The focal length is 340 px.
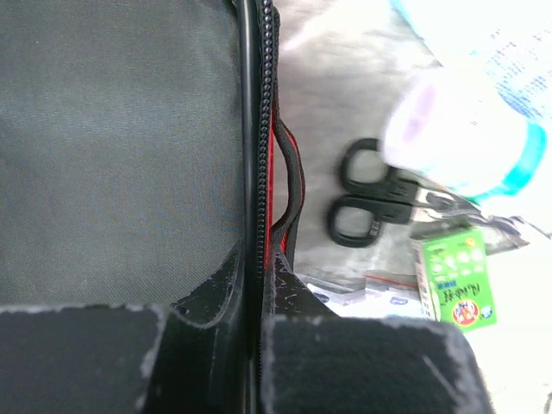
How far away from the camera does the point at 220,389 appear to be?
0.194 feet

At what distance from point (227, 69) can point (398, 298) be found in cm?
16.5

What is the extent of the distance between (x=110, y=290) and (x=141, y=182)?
6.5cm

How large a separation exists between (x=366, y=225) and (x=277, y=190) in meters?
0.055

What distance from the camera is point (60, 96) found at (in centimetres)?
16.2

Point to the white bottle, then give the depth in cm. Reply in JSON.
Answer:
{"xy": [448, 129], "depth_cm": 13.2}

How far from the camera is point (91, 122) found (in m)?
0.165

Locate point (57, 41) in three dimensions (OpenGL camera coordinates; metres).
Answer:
(-0.100, 0.077, -0.153)

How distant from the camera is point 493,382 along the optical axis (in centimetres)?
24.8

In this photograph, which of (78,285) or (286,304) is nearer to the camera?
(286,304)

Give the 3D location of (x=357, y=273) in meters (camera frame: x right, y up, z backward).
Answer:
(0.050, -0.039, -0.205)

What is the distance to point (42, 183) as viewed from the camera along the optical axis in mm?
173

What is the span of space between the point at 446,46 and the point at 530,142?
59 mm

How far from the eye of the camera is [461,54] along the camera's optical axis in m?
0.160

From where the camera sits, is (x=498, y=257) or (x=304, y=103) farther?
(x=498, y=257)

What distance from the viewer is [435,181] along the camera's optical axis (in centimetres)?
15.5

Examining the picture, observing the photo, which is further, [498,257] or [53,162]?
[498,257]

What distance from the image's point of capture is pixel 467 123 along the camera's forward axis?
132mm
